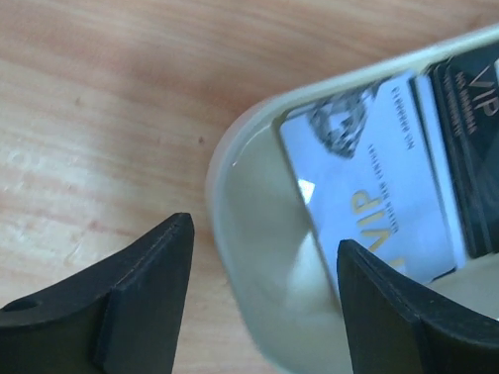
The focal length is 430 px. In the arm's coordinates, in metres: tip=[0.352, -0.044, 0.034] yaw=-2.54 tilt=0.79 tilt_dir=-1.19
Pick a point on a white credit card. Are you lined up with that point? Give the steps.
White credit card: pixel (353, 141)
Spot straight below the gripper: (249, 235)
Gap right in the image ≈ 0.038 m
Gap up in the image ≈ 0.037 m
Image right, in the arm's axes = (cos(yaw), sin(yaw)) = (cos(-2.54), sin(-2.54)) = (-0.824, -0.566)
Image up, in the arm's axes = (-sin(yaw), cos(yaw)) = (0.566, -0.824)
Move = gap right × image right + gap up × image up = 0.038 × (-0.824, -0.566) + 0.037 × (0.566, -0.824) = (-0.010, -0.052) m
New position = tip + move = (0.352, -0.044) + (-0.010, -0.052) = (0.342, -0.096) m
Distance to move = √((-0.010)² + (-0.052)²) = 0.053 m
Lined up (within 0.02 m)? 0.053 ≥ 0.02, so no
